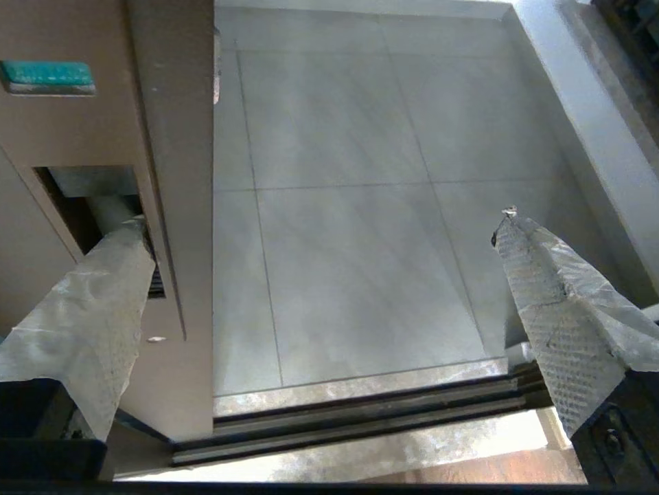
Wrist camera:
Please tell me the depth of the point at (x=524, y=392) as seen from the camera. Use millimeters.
approx. 1231 mm
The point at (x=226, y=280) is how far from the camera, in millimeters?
approx. 1197 mm
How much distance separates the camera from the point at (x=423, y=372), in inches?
approx. 49 in
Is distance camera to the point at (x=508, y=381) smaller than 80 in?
yes
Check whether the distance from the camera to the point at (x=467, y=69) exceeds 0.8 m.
yes
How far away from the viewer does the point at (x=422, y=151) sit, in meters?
approx. 1.54 m
